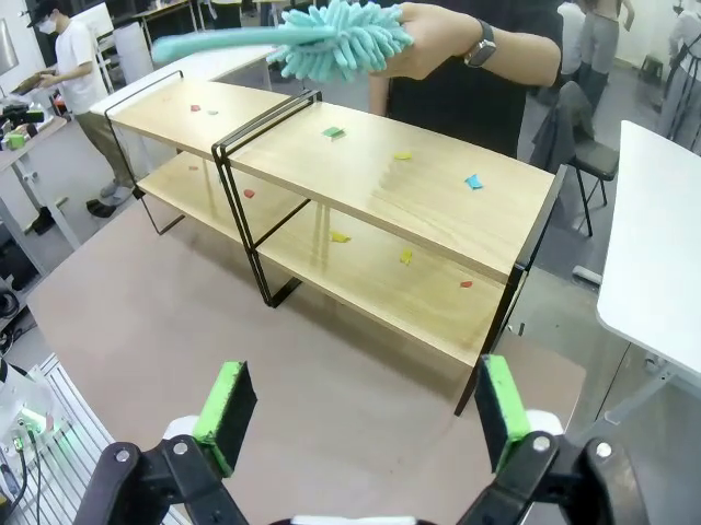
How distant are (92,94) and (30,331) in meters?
1.464

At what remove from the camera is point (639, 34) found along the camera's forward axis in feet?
9.377

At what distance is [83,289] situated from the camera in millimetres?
822

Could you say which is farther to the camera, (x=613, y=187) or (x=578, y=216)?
(x=613, y=187)

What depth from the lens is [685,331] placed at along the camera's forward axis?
2.056ft

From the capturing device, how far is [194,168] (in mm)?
827

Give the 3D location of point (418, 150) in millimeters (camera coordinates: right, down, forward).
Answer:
(89, -154, 488)

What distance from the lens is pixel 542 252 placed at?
5.932 ft

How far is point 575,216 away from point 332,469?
2.014m

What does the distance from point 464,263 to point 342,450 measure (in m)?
0.370

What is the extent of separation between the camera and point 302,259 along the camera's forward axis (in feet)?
2.040

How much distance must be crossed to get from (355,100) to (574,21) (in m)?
1.928

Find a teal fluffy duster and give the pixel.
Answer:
[330, 37]

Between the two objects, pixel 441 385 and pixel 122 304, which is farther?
pixel 122 304

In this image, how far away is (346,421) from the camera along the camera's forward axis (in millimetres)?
601

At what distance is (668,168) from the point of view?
102.1 cm

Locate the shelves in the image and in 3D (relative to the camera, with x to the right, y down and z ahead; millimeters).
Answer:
(372, 181), at (27, -103, 449)

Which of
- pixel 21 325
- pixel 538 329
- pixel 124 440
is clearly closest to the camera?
pixel 124 440

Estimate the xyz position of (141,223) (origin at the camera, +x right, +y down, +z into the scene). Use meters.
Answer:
(-0.562, -0.126, 0.964)
